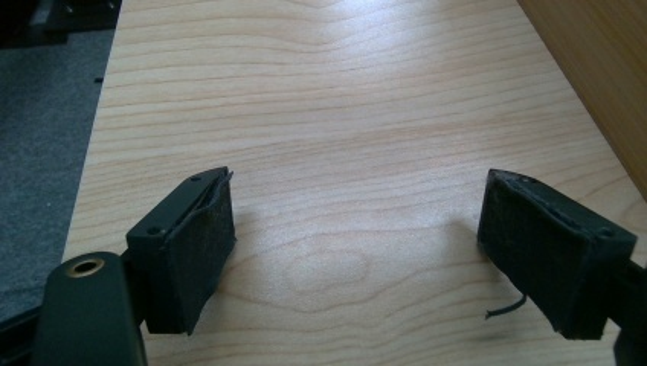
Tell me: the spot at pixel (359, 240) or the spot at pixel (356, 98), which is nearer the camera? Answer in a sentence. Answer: Pretty sure it's the spot at pixel (359, 240).
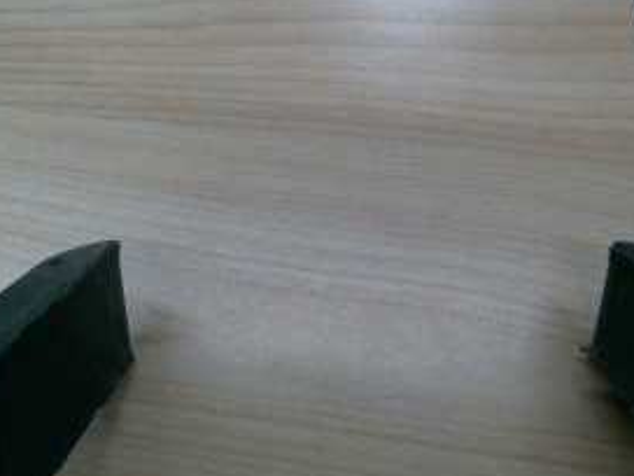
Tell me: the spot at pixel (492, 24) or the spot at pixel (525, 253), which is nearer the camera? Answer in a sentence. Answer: Pretty sure it's the spot at pixel (525, 253).
